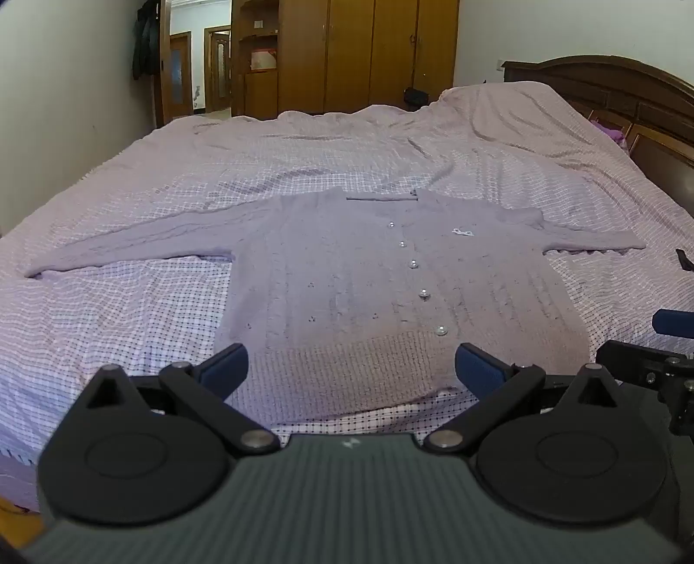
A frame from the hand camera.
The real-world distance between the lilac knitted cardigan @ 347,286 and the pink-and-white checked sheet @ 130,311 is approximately 0.3 m.
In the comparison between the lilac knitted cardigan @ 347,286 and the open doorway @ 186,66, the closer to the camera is the lilac knitted cardigan.
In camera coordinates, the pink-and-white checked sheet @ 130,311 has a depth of 0.3 m.
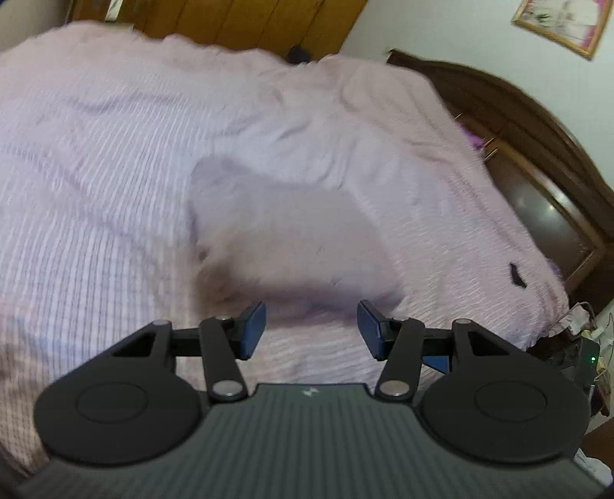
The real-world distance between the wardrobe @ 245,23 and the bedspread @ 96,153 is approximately 2.5 m.
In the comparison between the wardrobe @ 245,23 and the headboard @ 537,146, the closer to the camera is the headboard.
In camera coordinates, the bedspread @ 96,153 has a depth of 0.3 m.
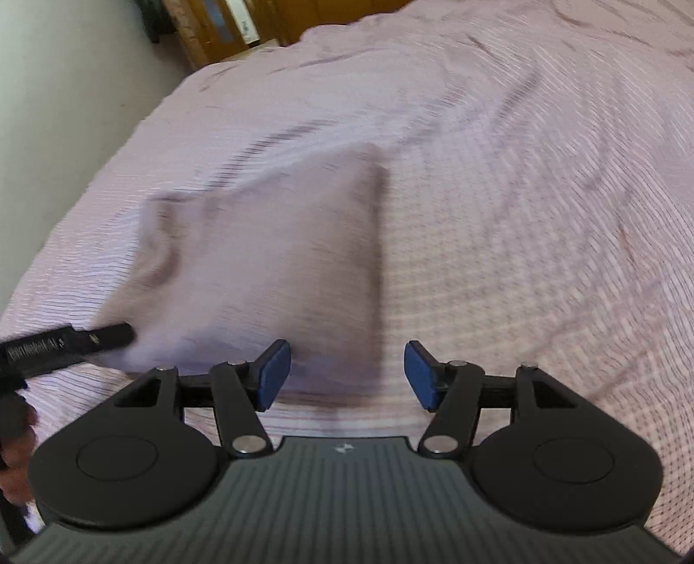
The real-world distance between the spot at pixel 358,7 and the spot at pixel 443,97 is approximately 2.2 m.
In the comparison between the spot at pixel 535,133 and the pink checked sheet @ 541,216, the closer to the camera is the pink checked sheet @ 541,216.
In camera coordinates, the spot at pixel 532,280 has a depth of 0.2 m.
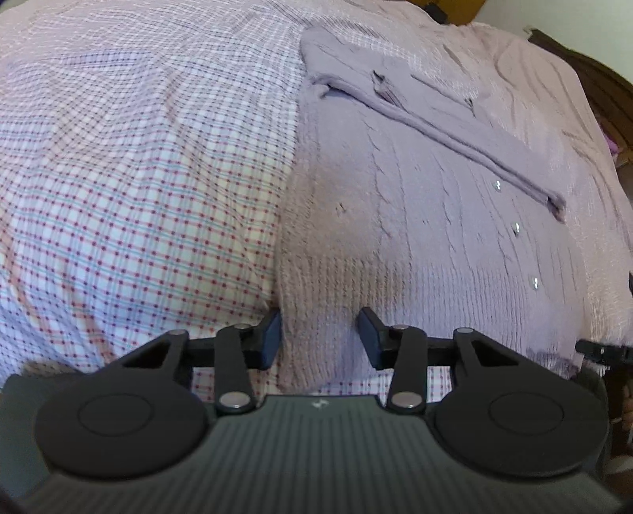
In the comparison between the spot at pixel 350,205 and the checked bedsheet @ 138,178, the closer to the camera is the checked bedsheet @ 138,178.
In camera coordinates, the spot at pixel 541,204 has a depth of 0.4 m.
